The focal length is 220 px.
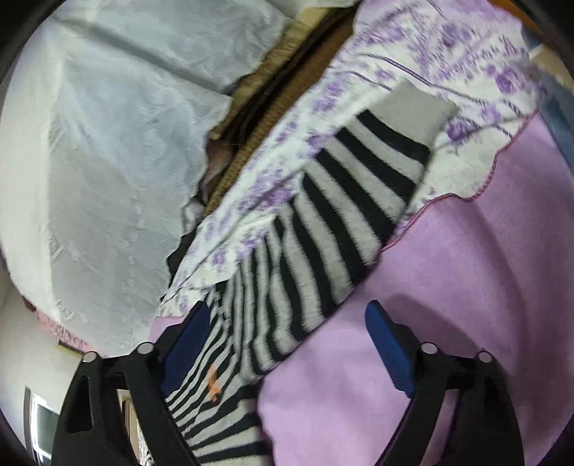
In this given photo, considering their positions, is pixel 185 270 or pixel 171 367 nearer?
pixel 171 367

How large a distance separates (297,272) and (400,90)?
17.8 cm

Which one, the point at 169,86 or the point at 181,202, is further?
the point at 181,202

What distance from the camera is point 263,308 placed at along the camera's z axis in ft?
0.64

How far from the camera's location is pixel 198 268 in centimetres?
40.9

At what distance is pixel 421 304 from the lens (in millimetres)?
98

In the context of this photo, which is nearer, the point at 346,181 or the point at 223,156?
the point at 346,181

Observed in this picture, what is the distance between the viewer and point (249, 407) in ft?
0.51

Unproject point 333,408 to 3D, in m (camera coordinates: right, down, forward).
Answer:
(0.028, 0.103, 0.108)

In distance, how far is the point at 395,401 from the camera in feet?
0.27

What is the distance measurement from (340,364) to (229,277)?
0.22m

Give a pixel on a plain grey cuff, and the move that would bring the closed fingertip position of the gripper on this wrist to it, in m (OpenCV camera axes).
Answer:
(413,109), offset (0.093, -0.138, -0.005)

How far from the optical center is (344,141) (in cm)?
17.4

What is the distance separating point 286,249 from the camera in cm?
19.5

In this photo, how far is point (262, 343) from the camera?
175 mm

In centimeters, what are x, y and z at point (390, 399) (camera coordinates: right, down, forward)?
(5.4, 8.2, 8.6)

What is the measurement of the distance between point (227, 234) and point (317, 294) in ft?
0.69

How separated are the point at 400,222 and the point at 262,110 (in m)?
0.43
